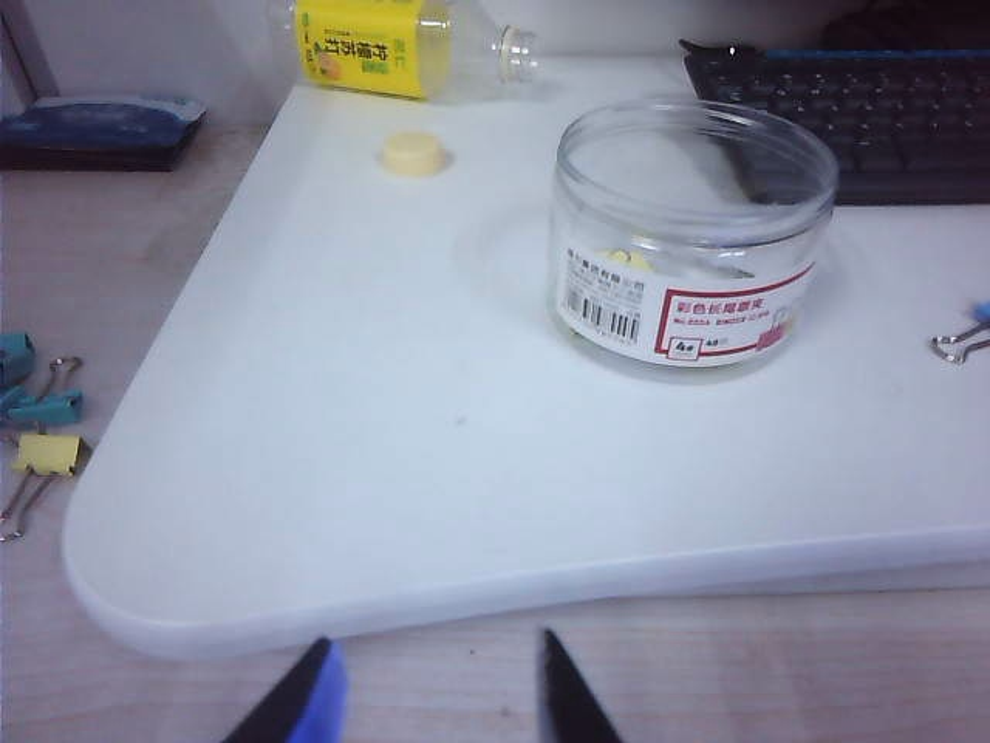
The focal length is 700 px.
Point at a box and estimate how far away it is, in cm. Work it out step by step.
Pixel: (692, 232)
Edge pixels: (550, 215), (817, 251)
Size in pixels = √((817 - 550)² + (251 - 215)²) = 269 px
Real size ≈ 9.0 cm
Distance from the camera = focal length · real size / size in pixels = 700 · 9.0 / 269 = 23.4 cm
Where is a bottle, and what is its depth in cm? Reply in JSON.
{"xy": [399, 39], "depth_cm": 42.3}
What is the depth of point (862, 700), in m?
0.209
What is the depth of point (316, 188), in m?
0.363
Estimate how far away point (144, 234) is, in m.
0.404
